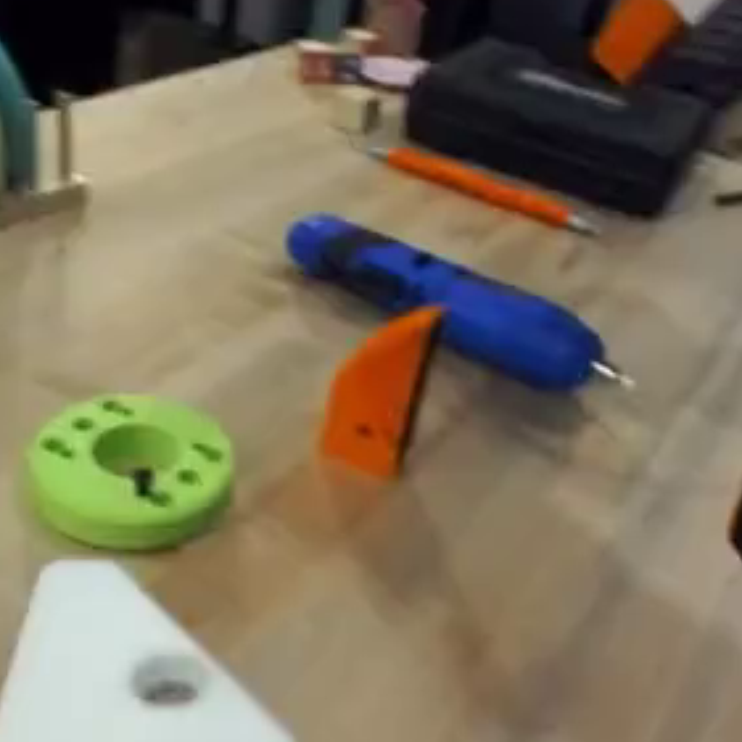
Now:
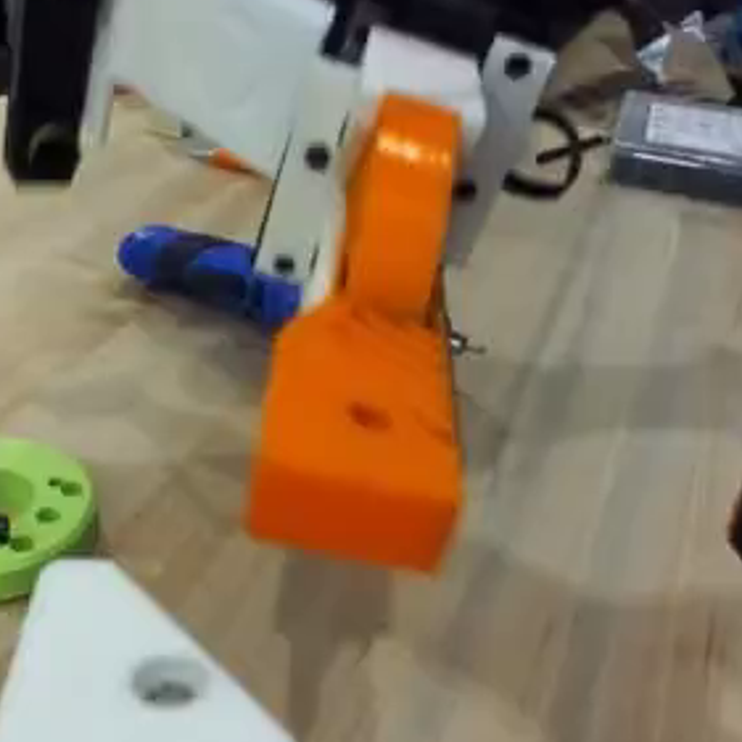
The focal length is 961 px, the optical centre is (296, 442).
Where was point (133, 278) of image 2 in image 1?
[296, 264]
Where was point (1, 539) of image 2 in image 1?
[143, 492]
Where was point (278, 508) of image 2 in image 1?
moved
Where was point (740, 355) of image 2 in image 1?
out of view
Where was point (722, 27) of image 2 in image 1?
out of view
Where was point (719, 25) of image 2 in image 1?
out of view
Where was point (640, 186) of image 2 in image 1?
out of view
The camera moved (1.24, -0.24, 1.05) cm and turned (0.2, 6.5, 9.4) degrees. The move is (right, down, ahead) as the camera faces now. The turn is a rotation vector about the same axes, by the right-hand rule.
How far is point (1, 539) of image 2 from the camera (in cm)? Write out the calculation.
In image 1: (143, 492)
Lens distortion: small
Corrected for the turn = (143, 492) rotated by (-0.2, -6.5, -9.4) degrees = (40, 531)
Shift in x = 40 - 1 = 39 px
Pixels from centre = 40 - 296 = -256 px
Depth = (focal length * move right - pixels from centre * move ahead) / shift = (961 * 1.24 - (-256) * 1.05) / 39 = (1191.64 - (-268.8)) / 39 = 1460.44 / 39 = 37.4 cm
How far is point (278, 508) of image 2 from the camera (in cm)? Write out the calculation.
In image 1: it moved, so can't triangulate
Depth by eye ~ 17.4 cm
